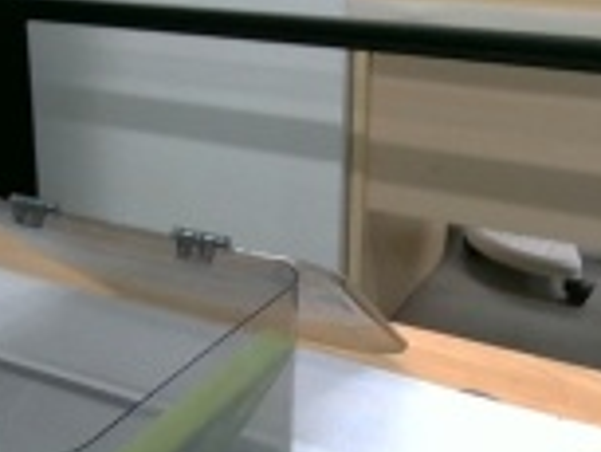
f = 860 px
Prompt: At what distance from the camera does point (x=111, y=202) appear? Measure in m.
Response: 1.890 meters.

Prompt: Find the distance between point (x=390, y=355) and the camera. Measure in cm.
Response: 53.1 centimeters.

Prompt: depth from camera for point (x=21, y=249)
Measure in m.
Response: 0.454 meters.

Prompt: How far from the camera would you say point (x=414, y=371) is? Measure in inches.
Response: 20.5 inches.

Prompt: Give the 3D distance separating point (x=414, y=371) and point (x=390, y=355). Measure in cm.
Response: 1.9 centimeters.

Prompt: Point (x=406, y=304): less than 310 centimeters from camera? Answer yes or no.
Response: Yes.

